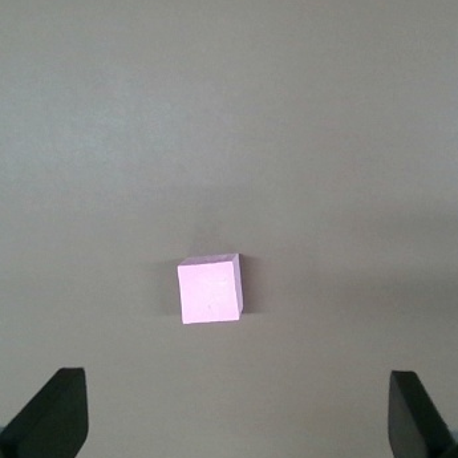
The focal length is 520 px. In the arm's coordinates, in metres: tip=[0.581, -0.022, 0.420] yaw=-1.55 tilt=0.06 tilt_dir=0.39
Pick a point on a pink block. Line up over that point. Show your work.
Pink block: pixel (210, 279)
Going straight down, the gripper lands at: (270, 248)
Error right in the picture ~ -0.061 m
Error up in the picture ~ -0.024 m
Picture right, in the arm's axes = (cos(yaw), sin(yaw)) = (cos(-1.55), sin(-1.55)) = (0.021, -1.000)
Picture up, in the arm's axes = (-sin(yaw), cos(yaw)) = (1.000, 0.021)
Move = error right * picture right + error up * picture up = -0.061 * (0.021, -1.000) + (-0.024) * (1.000, 0.021) = (-0.025, 0.060) m
New position = tip + move = (0.581, -0.022) + (-0.025, 0.060) = (0.556, 0.038) m
Distance to move = sqrt((-0.025)**2 + 0.060**2) = 0.065 m
Lined up already (within 0.02 m)? 0.065 >= 0.02, so no
